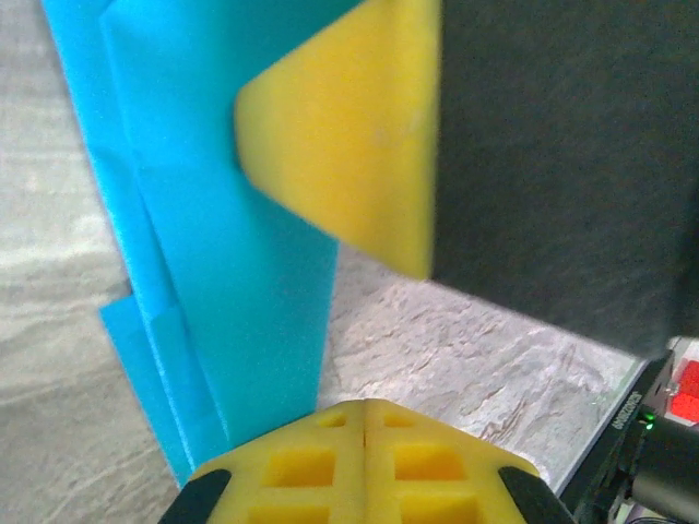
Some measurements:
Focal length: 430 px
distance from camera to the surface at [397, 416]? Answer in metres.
0.081 m

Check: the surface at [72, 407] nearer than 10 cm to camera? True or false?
true

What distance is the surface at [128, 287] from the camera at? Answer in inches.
2.7 in

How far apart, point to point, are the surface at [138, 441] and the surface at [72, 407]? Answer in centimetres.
1.3 cm

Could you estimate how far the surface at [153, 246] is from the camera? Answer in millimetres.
67 mm

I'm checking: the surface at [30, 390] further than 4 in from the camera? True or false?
false

